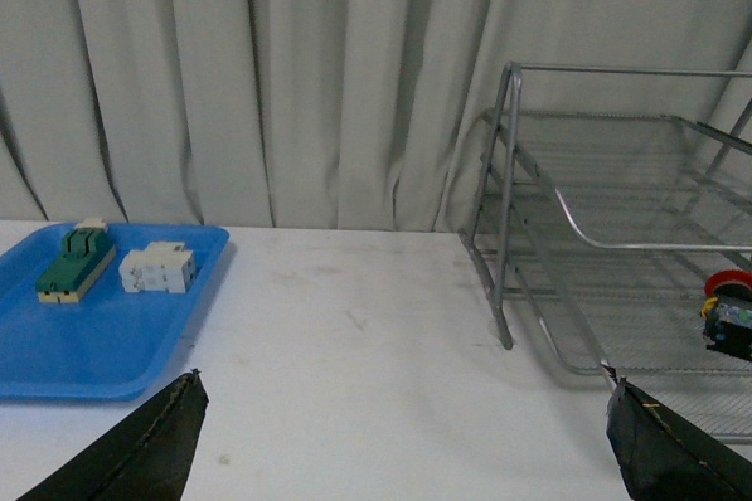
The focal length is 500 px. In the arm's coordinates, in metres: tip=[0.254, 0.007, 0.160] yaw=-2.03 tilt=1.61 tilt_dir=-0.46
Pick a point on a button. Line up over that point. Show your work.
Button: pixel (731, 310)
Where the gripper would land: below the picture
Offset right in the picture ≈ 0.272 m
Offset up in the picture ≈ 0.228 m
Picture right, in the arm's axes = (cos(yaw), sin(yaw)) = (cos(-2.03), sin(-2.03)) = (-0.443, -0.896)
Picture up, in the arm's axes = (-sin(yaw), cos(yaw)) = (0.896, -0.443)
Move = offset right * picture right + offset up * picture up = 0.272 * (-0.443, -0.896) + 0.228 * (0.896, -0.443) = (0.084, -0.345) m
New position = tip + move = (0.254, 0.007) + (0.084, -0.345) = (0.338, -0.338) m
Length of the move = sqrt(0.084^2 + (-0.345)^2) = 0.355 m
Lined up to begin with (within 0.02 m)? 0.355 >= 0.02, so no
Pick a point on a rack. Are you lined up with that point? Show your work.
Rack: pixel (507, 213)
Where the gripper would land: below the picture
Offset right in the picture ≈ 0.153 m
Offset up in the picture ≈ 0.401 m
Picture right, in the arm's axes = (cos(yaw), sin(yaw)) = (cos(-2.03), sin(-2.03)) = (-0.443, -0.896)
Picture up, in the arm's axes = (-sin(yaw), cos(yaw)) = (0.896, -0.443)
Move = offset right * picture right + offset up * picture up = 0.153 * (-0.443, -0.896) + 0.401 * (0.896, -0.443) = (0.292, -0.315) m
New position = tip + move = (0.254, 0.007) + (0.292, -0.315) = (0.546, -0.308) m
Length of the move = sqrt(0.292^2 + (-0.315)^2) = 0.430 m
Lined up (within 0.02 m)? 0.430 >= 0.02, so no
